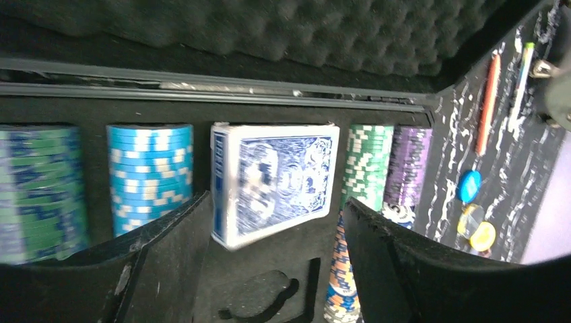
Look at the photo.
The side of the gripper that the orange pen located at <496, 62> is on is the right.
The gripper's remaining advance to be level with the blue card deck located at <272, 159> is 0.035 m.
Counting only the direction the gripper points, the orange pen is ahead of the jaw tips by 0.266 m.
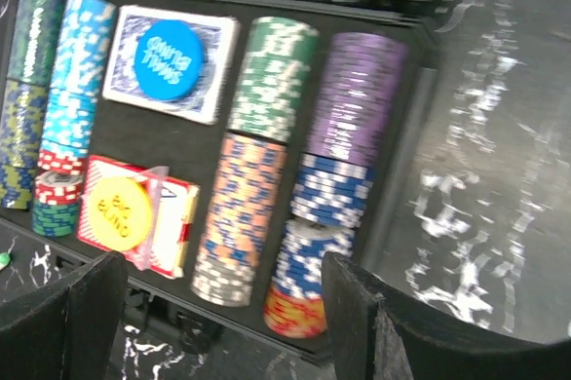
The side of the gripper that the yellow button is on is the left.
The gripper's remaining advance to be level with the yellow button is 0.097 m.
